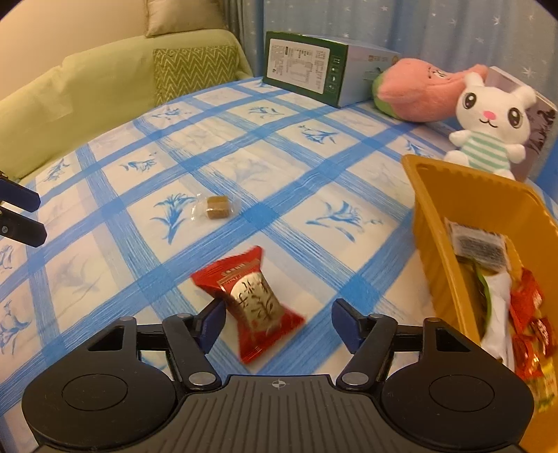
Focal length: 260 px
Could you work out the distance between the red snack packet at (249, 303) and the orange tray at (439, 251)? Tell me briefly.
About 11.8 cm.

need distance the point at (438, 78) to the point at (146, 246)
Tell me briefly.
Looks like 51.6 cm.

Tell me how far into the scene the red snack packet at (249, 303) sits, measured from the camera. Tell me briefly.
13.5 cm.

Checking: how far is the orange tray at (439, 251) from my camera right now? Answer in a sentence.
I'd estimate 14.0 cm.

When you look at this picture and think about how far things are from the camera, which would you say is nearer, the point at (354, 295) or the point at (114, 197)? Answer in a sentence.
The closer one is the point at (354, 295).

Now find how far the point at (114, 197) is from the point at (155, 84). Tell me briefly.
Straight line: 108.0 cm.

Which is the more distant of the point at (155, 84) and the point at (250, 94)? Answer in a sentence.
I'd go with the point at (155, 84).

